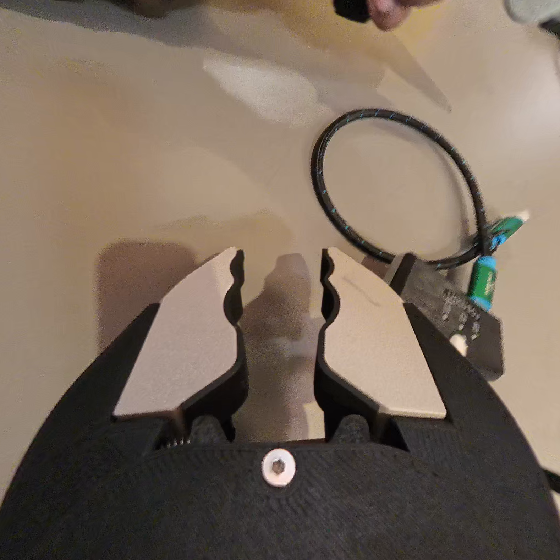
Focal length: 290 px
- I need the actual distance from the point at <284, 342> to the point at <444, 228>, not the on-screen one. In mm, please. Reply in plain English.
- The distance from the point at <284, 342> to the point at <444, 228> is 148 millimetres.
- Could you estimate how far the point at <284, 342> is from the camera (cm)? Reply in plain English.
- The depth of the point at <284, 342> is 16.4 centimetres.
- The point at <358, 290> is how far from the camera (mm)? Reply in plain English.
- The distance from the camera to the point at <358, 290> is 99 millimetres.
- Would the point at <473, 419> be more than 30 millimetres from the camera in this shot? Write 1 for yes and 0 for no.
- 1
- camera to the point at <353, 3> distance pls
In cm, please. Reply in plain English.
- The point at <353, 3> sits 16.3 centimetres from the camera.
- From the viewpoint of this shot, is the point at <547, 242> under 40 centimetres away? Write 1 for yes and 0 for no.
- 1
